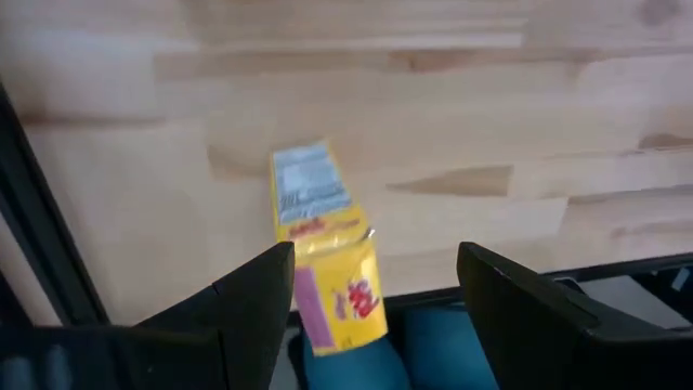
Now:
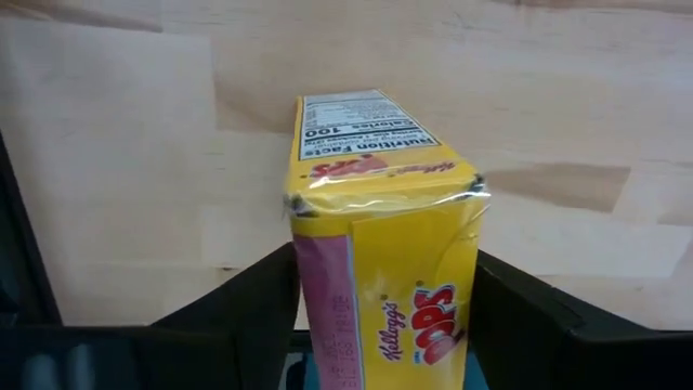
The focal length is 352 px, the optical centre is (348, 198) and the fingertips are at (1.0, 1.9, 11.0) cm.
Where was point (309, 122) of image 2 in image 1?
[280, 188]
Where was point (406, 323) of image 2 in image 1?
[346, 300]
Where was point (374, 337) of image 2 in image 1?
[331, 310]
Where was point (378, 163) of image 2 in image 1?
[321, 225]
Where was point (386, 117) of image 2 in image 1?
[325, 182]
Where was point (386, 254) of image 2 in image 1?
[328, 273]
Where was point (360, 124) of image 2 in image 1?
[310, 189]
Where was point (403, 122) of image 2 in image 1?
[334, 187]
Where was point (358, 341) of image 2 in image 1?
[322, 317]
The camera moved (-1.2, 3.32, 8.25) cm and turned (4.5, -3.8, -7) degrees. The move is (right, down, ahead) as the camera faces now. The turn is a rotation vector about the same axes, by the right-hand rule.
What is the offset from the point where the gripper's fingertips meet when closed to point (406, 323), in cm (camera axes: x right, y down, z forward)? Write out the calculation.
In image 1: (346, 300)
Lens distortion: small
With the camera's turn undone = (346, 300) rotated by (-4.5, 3.8, 7) degrees = (355, 331)
Shift in x = 355 − 406 = -51 px
Pixels from centre = 355 − 348 = 7 px
Depth = (focal length × move right − pixels from centre × move ahead) ÷ shift = (352 × (-1.2) − 7 × 8.25) ÷ (-51) = (-422.4 − 57.75) ÷ (-51) = -480.15 ÷ (-51) = 9.4 cm
Right of the camera = (x − centre x) × depth ÷ focal length = (406 − 348) × 9.4 ÷ 352 = 1.5 cm
Down from the camera = (y − centre y) × depth ÷ focal length = (323 − 198) × 9.4 ÷ 352 = 3.3 cm
From the fingertips = (right, down, depth) − fingertips = (1.5, 3.3, 9.4) − (1.0, 1.9, 11.0) = (0.5, 1.4, -1.6) cm
If I closed now, would that point be between the fingertips? yes
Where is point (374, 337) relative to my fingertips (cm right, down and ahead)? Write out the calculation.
In image 1: (331, 310)
Lens distortion: small
With the camera's turn undone = (331, 310) rotated by (-4.5, 3.8, 7) degrees = (339, 339)
Shift in x = 339 − 374 = -35 px
Pixels from centre = 339 − 348 = -9 px
Depth = (focal length × move right − pixels from centre × move ahead) ÷ shift = (352 × (-1.2) − (-9) × 8.25) ÷ (-35) = (-422.4 − (-74.25)) ÷ (-35) = -348.15 ÷ (-35) = 9.9 cm
Right of the camera = (x − centre x) × depth ÷ focal length = (374 − 348) × 9.9 ÷ 352 = 0.7 cm
Down from the camera = (y − centre y) × depth ÷ focal length = (337 − 198) × 9.9 ÷ 352 = 3.9 cm
From the fingertips = (right, down, depth) − fingertips = (0.7, 3.9, 9.9) − (1.0, 1.9, 11.0) = (-0.3, 2.0, -1.1) cm
If I closed now, would that point be between the fingertips? maybe
